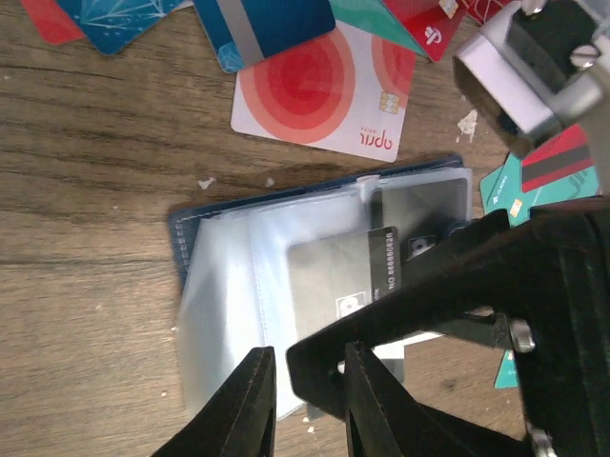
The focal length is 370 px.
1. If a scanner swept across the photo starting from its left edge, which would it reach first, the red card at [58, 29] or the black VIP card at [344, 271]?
The red card.
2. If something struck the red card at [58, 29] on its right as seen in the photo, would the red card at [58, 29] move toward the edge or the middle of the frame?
The edge.
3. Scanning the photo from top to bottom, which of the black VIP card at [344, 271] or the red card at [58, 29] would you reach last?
The black VIP card.
